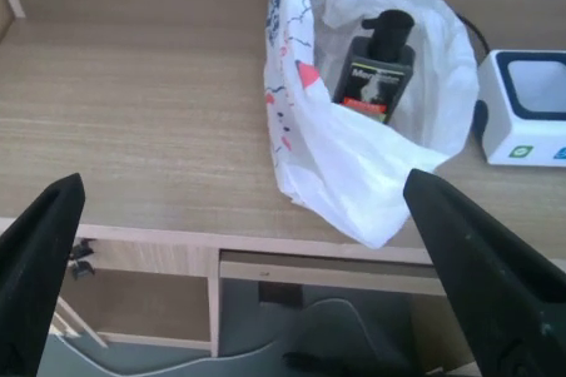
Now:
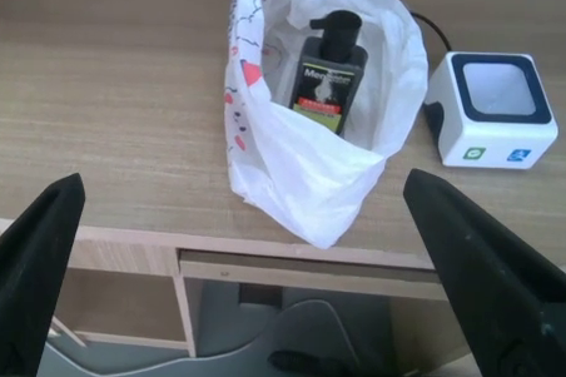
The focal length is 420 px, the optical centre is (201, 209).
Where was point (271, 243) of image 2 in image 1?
[320, 243]
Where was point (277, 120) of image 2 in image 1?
[336, 120]
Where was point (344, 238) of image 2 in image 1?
[396, 238]
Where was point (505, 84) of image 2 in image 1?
[549, 82]
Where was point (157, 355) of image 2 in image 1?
[178, 355]
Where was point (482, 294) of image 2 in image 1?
on the gripper
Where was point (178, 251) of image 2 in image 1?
[220, 252]
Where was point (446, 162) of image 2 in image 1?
[491, 160]
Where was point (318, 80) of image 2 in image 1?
[366, 80]
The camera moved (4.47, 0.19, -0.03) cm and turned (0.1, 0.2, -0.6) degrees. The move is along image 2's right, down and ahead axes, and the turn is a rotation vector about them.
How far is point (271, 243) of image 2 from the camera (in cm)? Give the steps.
Match in image 1: (320, 243)
Lens distortion: small
Corrected for the turn = (320, 243) rotated by (-0.1, -0.2, 0.6) degrees = (318, 245)
Shift in x = 318 - 271 = 47 px
Pixels from centre = 318 - 201 = 117 px
Depth = (focal length * move right - pixels from centre * move ahead) / shift = (420 * 4.47 - 117 * (-0.03)) / 47 = (1877.4 - (-3.51)) / 47 = 1880.91 / 47 = 40.0 cm
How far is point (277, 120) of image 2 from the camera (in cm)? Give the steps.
Match in image 1: (336, 120)
Lens distortion: small
Corrected for the turn = (336, 120) rotated by (-0.1, -0.2, 0.6) degrees = (335, 122)
Shift in x = 335 - 277 = 58 px
Pixels from centre = 335 - 201 = 134 px
Depth = (focal length * move right - pixels from centre * move ahead) / shift = (420 * 4.47 - 134 * (-0.03)) / 58 = (1877.4 - (-4.02)) / 58 = 1881.42 / 58 = 32.4 cm
